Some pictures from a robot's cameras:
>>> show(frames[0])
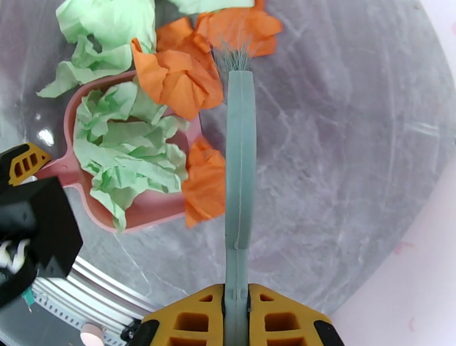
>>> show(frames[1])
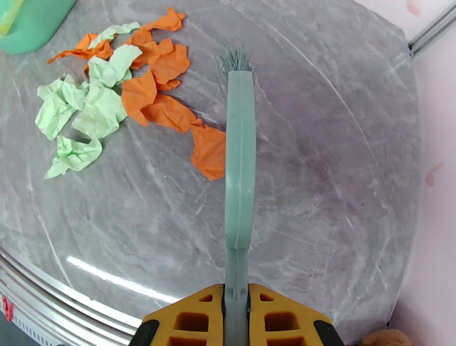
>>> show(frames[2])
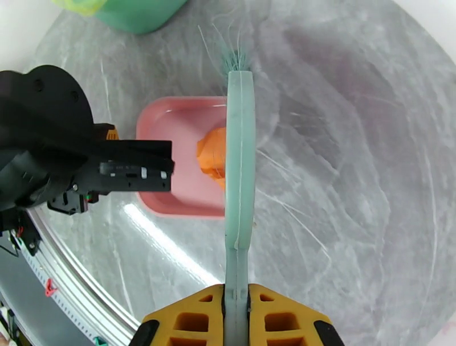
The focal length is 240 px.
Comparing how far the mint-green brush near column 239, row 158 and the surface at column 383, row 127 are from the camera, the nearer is the mint-green brush near column 239, row 158.
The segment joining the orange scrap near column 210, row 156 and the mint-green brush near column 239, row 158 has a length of 20.2 centimetres.
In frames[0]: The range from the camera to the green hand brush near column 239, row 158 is 7.3 centimetres.
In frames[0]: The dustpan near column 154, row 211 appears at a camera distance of 21.7 centimetres.
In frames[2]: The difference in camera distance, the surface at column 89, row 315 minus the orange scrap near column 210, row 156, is 5.7 centimetres.
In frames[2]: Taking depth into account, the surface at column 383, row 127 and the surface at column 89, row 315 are 58.7 centimetres apart.
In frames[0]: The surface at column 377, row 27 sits 24.2 centimetres from the camera.
